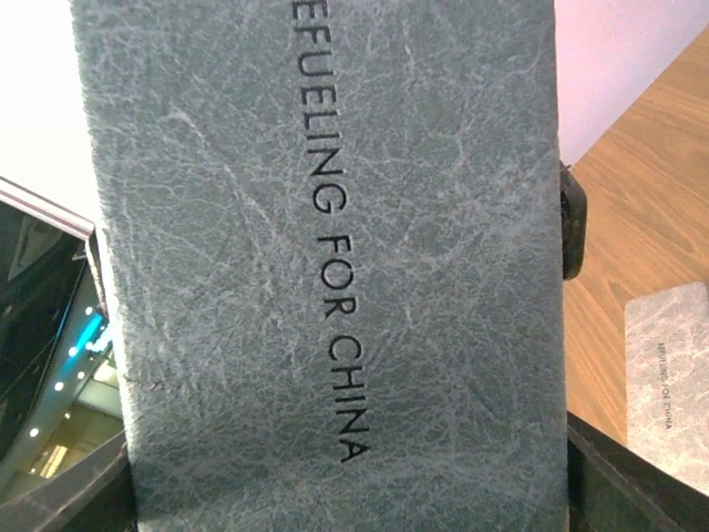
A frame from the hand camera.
Query: closer to camera: the surface at (84,425) or the surface at (320,392)?
Result: surface at (320,392)
Query: Please give distance of the surface at (579,173) from the surface at (234,37). (Unit: mm) Leave out the unit.
Result: 615
Query: please estimate depth for the surface at (496,201)
(Unit: mm) Leave out the unit.
Result: 66
Query: Of the surface at (234,37) and the surface at (598,140), which sits deeper in the scene?
Result: surface at (598,140)
Query: Is the surface at (579,173) out past 1000mm from the camera? Return a boolean.
Result: False
